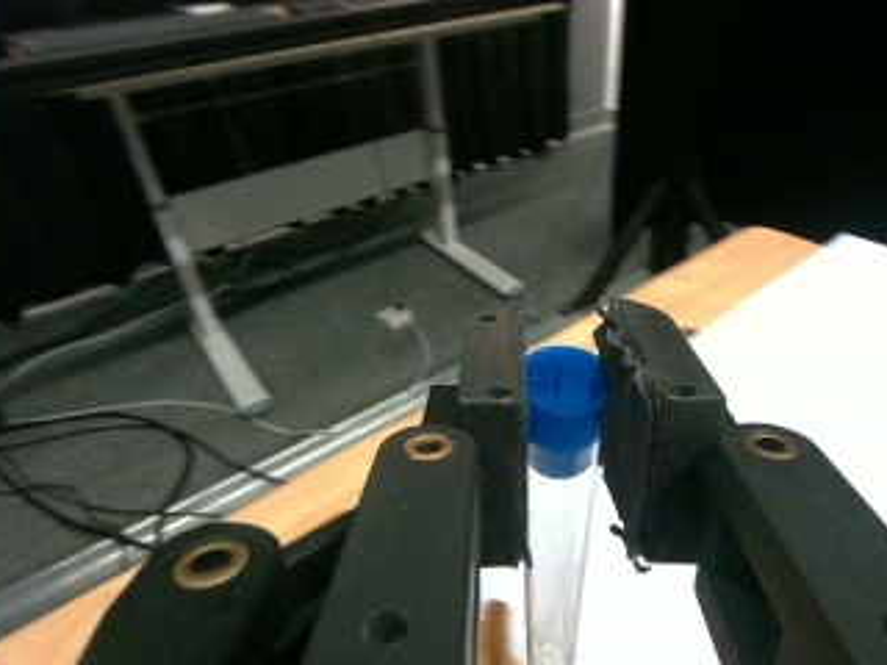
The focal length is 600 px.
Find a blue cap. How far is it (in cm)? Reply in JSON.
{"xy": [566, 380], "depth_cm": 9.6}
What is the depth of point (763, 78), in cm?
120.2
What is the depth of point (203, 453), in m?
1.284
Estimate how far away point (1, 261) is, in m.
1.630
